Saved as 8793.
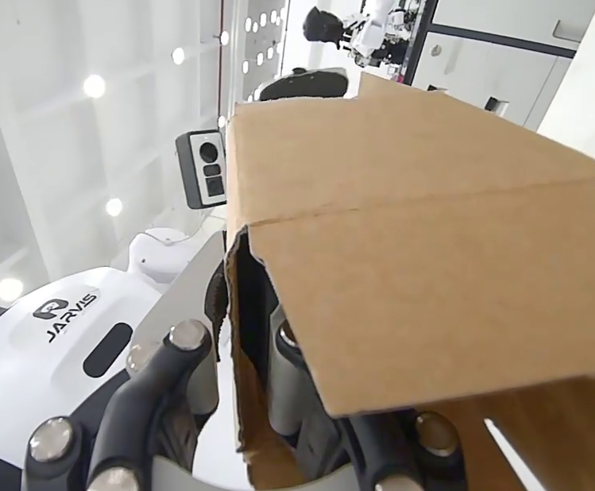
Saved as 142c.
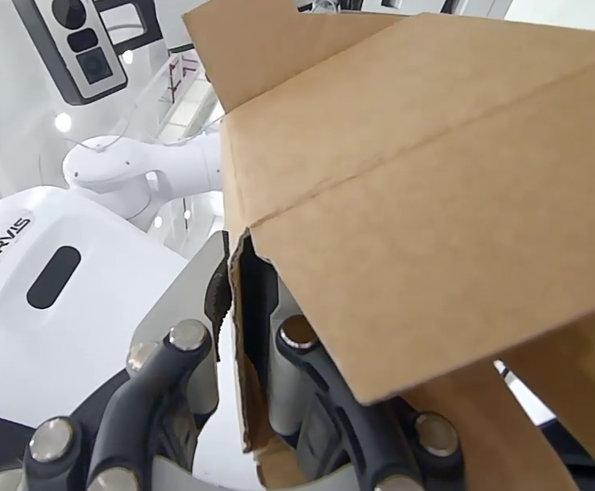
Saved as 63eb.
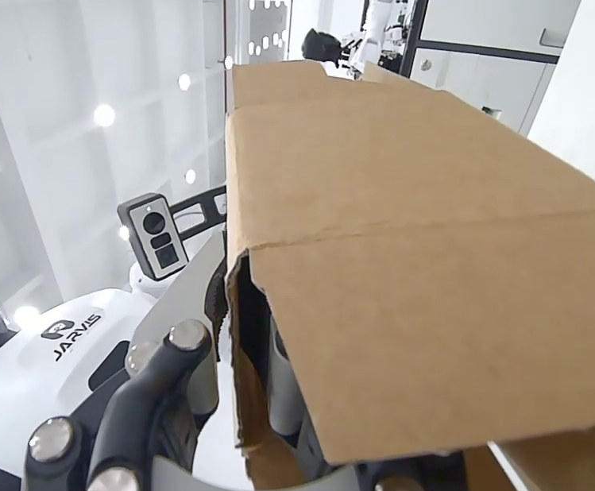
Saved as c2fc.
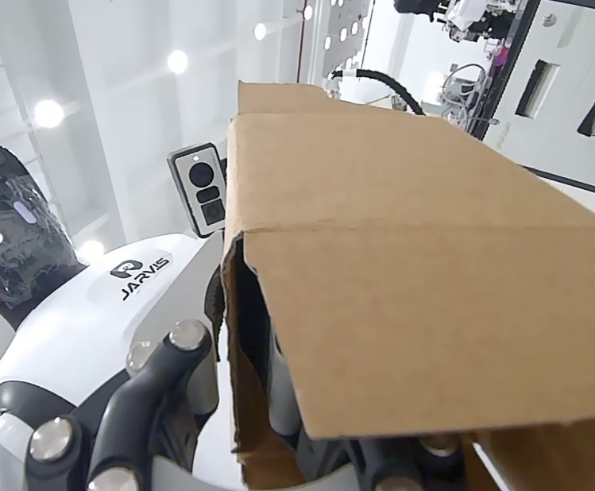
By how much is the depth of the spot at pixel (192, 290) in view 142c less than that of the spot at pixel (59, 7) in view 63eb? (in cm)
314 cm
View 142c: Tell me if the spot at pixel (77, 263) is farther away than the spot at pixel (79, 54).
yes
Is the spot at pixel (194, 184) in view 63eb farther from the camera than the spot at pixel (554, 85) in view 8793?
yes
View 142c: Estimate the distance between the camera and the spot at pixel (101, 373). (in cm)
31 cm
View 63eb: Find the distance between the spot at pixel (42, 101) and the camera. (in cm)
319 cm
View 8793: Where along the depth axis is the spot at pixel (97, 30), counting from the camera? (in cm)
372 cm
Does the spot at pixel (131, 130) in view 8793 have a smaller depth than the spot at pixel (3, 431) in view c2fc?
no
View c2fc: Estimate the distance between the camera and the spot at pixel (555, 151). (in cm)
87 cm
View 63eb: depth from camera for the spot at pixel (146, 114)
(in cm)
468 cm
